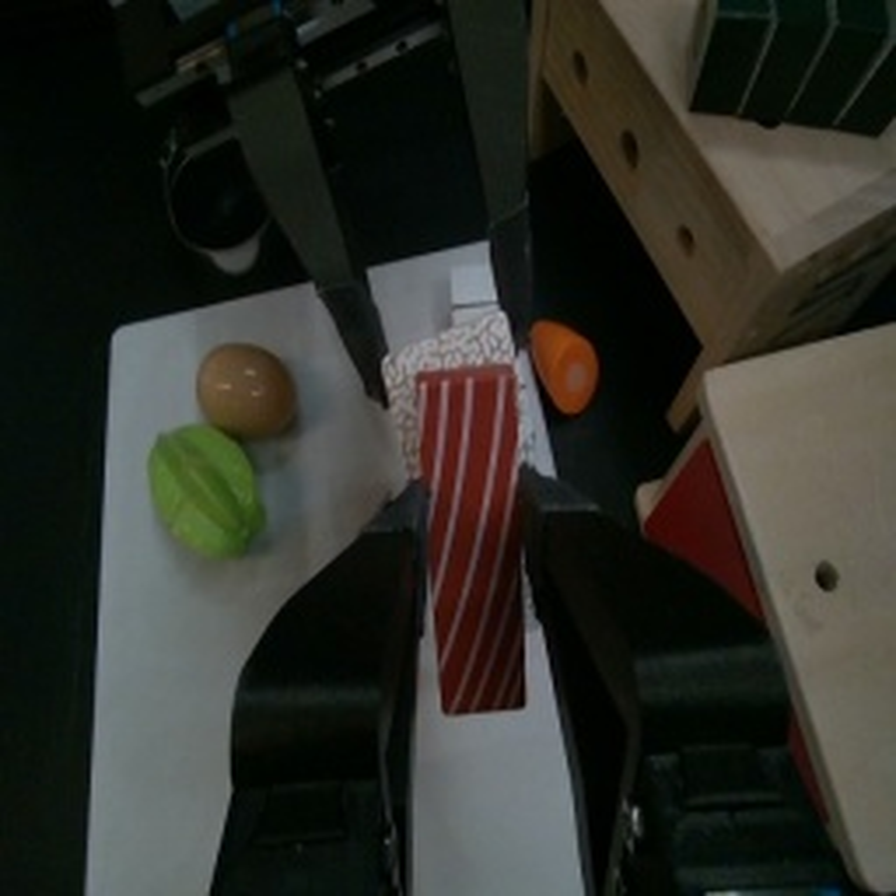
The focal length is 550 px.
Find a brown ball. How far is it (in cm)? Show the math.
Pixel: (243, 390)
Opposite edges: (197, 390), (292, 390)
Span in pixels = 292 - 197 = 95 px
Actual span ≈ 5.4 cm
Distance = focal length · actual span / span in pixels = 550 · 5.4 / 95 = 31.3 cm
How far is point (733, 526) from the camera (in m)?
0.220
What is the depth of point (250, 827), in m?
0.067
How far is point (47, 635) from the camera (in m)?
0.302
